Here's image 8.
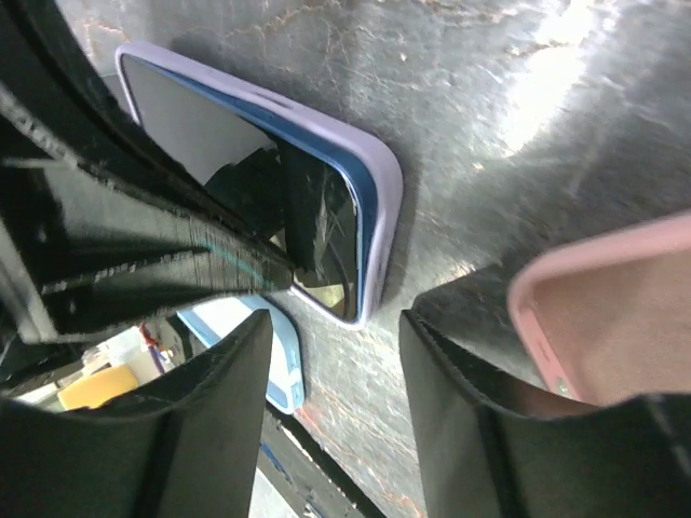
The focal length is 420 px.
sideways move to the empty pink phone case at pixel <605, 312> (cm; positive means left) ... -6.3
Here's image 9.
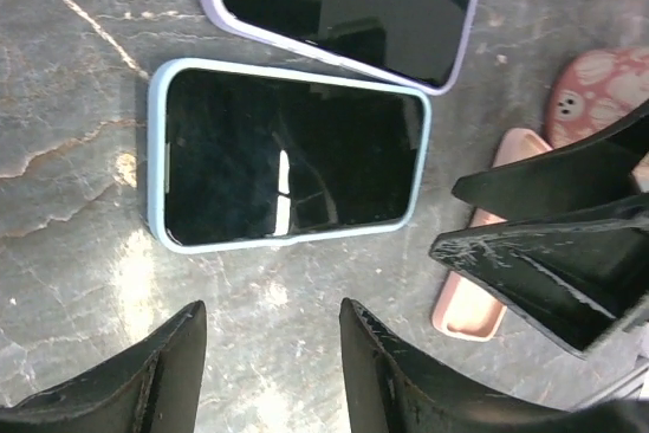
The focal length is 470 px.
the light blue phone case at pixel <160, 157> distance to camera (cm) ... 17.2
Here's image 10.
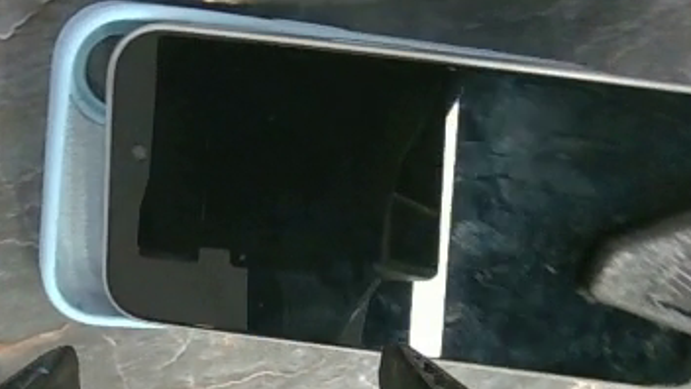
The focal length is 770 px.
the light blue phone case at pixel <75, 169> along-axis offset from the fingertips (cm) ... 5.5
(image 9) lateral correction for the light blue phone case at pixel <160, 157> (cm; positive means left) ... 4.2
